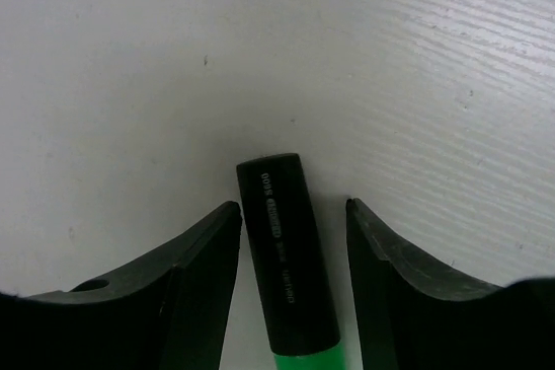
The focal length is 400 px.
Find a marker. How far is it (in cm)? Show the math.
Location: (279, 214)
Edges: (258, 287), (325, 273)
Size in pixels = √((325 - 258)² + (287 - 273)²) = 68 px
Real size ≈ 2.5 cm
Depth = focal length × real size / size in pixels = 400 × 2.5 / 68 = 14.7 cm
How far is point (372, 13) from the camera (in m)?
0.139
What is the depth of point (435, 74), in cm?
13.9
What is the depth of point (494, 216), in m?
0.145
